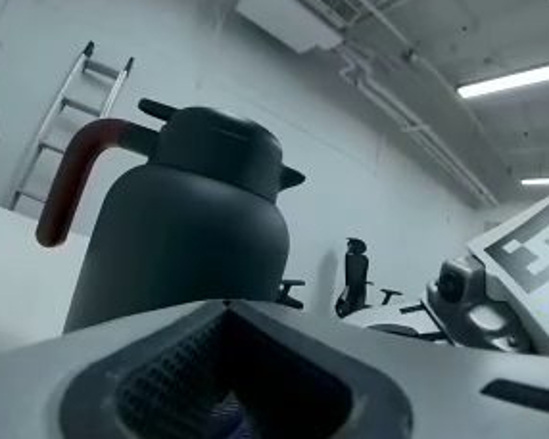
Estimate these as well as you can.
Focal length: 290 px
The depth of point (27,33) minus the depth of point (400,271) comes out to -278cm.
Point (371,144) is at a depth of 367cm.
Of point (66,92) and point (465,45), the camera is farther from point (465,45).
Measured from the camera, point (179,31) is 214cm away.
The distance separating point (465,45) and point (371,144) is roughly 165cm.
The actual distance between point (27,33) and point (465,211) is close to 724cm.
